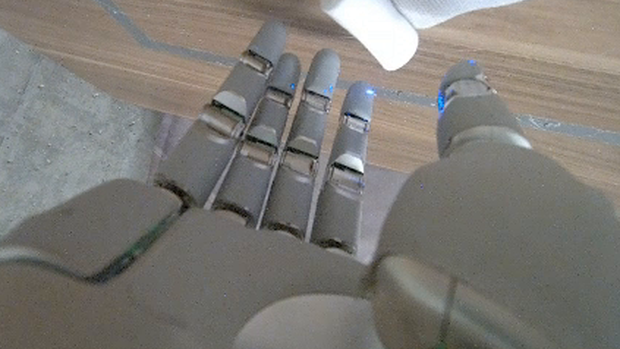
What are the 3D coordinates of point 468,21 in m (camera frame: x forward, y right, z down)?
(0.159, 0.078, -0.070)

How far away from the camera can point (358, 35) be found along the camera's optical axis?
0.154 m

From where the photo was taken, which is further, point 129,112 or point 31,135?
point 129,112

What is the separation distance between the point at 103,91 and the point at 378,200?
1.551 feet

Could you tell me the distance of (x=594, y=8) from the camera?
134mm

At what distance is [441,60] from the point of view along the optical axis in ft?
0.648

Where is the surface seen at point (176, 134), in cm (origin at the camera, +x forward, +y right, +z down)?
(56.0, -23.3, -6.6)

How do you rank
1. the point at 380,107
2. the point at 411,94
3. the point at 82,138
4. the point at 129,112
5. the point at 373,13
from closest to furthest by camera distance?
the point at 373,13 < the point at 411,94 < the point at 380,107 < the point at 82,138 < the point at 129,112

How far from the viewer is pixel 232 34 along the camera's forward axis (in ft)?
0.765

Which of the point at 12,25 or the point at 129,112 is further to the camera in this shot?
the point at 129,112

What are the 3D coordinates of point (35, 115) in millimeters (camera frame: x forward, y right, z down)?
(435, -376, -76)

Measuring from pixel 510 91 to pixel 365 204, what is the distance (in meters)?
0.307

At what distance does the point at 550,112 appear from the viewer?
0.726 ft

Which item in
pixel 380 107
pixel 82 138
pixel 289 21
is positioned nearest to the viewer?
pixel 289 21

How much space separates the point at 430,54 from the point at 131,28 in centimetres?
24.2

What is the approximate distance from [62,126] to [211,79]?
30.2cm

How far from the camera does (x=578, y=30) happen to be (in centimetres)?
14.7

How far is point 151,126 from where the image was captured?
0.674 meters

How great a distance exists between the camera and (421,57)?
7.87 inches

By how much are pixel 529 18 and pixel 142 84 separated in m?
0.422

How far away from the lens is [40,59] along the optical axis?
420mm

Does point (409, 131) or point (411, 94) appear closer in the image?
point (411, 94)
